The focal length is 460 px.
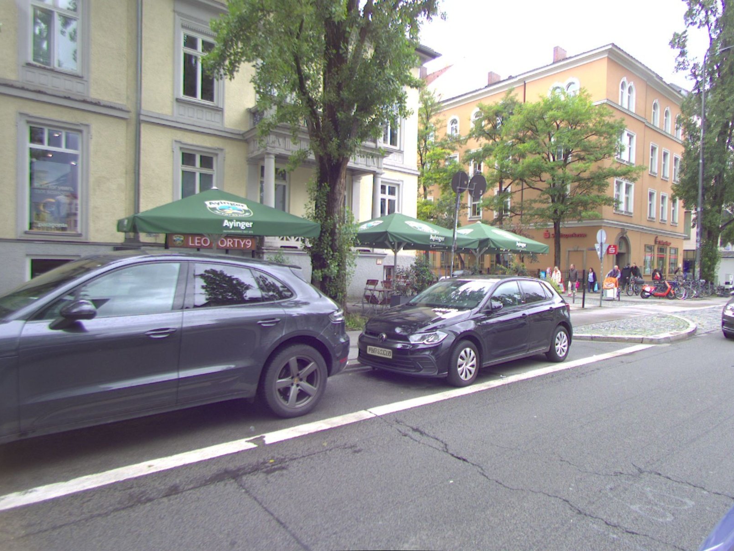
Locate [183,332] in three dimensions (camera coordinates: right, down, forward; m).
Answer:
(-1.57, 0.47, 3.99)

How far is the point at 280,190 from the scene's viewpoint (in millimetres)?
17209

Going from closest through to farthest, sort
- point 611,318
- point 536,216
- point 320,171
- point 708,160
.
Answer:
1. point 320,171
2. point 611,318
3. point 708,160
4. point 536,216

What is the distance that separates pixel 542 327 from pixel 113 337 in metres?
5.84

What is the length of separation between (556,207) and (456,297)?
1041 inches

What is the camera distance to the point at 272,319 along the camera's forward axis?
14.6 ft

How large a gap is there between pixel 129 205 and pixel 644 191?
37.3m

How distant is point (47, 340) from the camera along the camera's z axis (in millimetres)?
3384

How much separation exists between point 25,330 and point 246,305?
1638 millimetres

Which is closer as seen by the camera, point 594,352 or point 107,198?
point 594,352

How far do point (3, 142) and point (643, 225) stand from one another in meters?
39.1

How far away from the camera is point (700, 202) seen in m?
27.6

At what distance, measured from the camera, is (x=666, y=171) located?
39.7m

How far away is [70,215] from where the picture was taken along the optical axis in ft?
44.2

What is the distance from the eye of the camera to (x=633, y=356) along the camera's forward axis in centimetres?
798

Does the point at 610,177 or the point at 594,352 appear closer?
the point at 594,352

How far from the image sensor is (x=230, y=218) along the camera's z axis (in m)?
8.81

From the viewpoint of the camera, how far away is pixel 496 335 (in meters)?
6.35

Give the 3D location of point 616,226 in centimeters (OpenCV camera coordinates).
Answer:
(1865, -355, 3304)

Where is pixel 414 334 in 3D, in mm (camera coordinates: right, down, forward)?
(603, 727, 5767)

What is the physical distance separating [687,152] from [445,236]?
25285 millimetres

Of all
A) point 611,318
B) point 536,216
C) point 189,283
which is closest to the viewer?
point 189,283

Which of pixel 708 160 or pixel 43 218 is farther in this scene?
pixel 708 160
